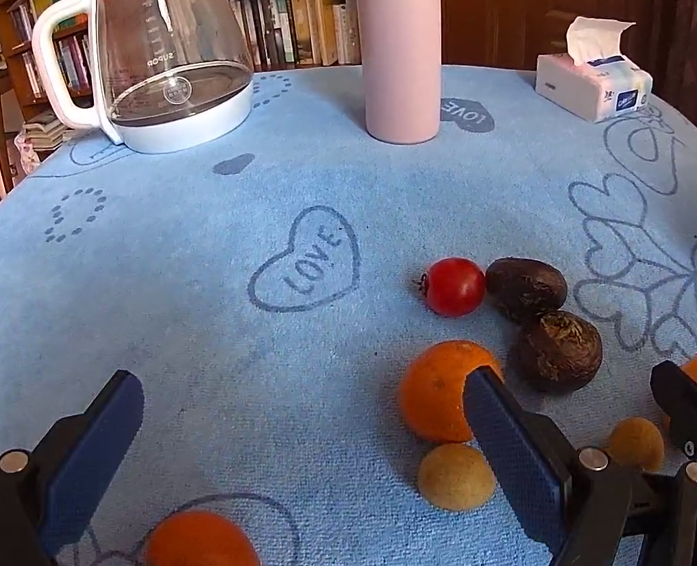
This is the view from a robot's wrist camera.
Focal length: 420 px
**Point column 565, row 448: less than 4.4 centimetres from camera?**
nope

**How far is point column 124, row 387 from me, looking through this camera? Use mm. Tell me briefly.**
The range from the camera to point column 124, row 387 is 96 millimetres.

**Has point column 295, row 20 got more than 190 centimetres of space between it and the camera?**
nope

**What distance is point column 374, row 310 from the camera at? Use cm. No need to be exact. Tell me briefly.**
In this image, the depth of point column 374, row 310 is roughly 21 centimetres.

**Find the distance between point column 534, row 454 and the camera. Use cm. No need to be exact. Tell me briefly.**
The camera is separated from point column 534, row 454 by 8 centimetres.

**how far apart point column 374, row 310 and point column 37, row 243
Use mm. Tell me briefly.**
Straight-line distance, point column 374, row 310 to point column 37, row 243: 242 millimetres.

